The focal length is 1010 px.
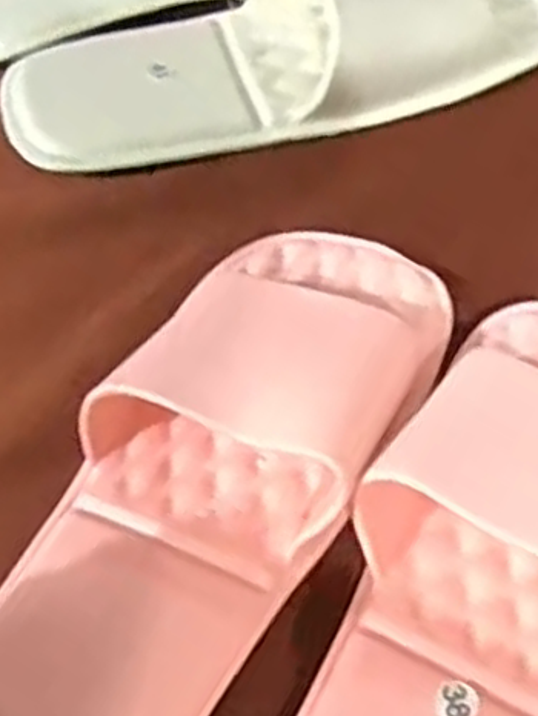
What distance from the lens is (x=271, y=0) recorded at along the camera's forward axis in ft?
1.62

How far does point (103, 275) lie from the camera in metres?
0.42

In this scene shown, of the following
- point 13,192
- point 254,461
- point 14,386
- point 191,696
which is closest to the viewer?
point 191,696

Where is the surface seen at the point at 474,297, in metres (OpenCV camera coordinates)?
(0.082, -0.024, 0.399)

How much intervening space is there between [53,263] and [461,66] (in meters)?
0.21

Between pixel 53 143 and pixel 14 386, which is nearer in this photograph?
pixel 14 386

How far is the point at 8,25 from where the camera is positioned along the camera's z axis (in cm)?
50.3

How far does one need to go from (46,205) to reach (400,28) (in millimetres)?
178

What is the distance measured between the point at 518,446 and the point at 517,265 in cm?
11.5

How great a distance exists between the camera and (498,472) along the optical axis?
319 mm

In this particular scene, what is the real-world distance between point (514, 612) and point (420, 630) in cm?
3.0

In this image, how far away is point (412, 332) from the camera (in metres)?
0.37

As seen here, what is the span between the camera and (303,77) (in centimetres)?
46.8

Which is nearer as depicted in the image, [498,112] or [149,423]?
[149,423]

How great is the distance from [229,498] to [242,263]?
10.1cm

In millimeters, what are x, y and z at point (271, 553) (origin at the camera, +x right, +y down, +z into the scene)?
(1, 64, 332)

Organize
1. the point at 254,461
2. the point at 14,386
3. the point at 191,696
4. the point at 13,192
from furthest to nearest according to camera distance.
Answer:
the point at 13,192, the point at 14,386, the point at 254,461, the point at 191,696

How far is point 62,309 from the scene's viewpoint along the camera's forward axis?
413mm

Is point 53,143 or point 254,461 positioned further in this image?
point 53,143

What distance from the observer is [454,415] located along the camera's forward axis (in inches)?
12.97

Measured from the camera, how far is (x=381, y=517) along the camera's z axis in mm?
336

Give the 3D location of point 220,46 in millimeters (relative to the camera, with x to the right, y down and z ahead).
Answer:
(-23, -149, 481)

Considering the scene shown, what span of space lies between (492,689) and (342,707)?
0.148 feet
